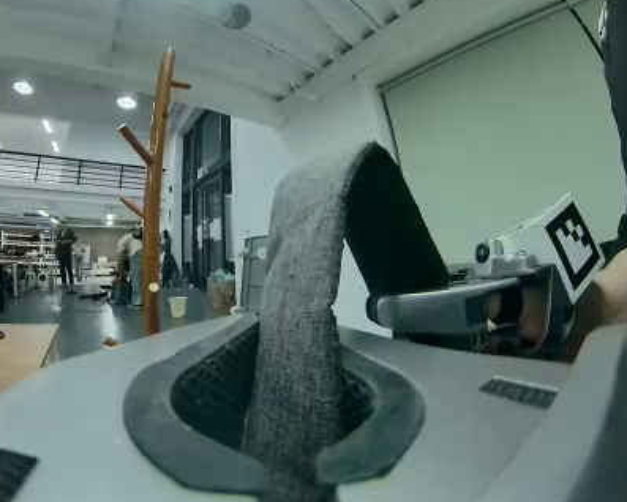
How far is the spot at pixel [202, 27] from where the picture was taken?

1.14 m

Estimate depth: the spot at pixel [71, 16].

0.59 m

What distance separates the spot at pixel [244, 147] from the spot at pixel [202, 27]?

1.87 m

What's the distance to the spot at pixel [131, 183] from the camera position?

4.67 m

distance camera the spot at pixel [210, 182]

4.22 m

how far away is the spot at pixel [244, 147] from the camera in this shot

2.99 m

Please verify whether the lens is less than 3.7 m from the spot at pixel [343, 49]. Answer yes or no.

yes

